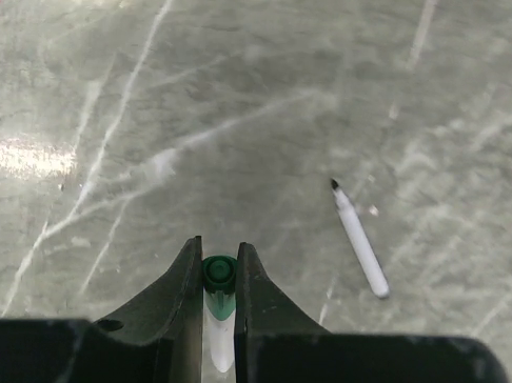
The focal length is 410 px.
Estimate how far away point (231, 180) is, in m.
0.21
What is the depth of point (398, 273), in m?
0.26
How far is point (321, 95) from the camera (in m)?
0.20
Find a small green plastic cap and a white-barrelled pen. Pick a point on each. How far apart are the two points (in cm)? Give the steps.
Small green plastic cap: at (218, 267), depth ≈ 13.4 cm
White-barrelled pen: at (354, 230), depth ≈ 23.0 cm
Offset in the image plane ≈ 7.0 cm
Depth offset = 23.0 - 13.4 = 9.6 cm
Distance = √(offset in the image plane² + depth offset²) = √(7.0² + 9.6²) = 11.9 cm
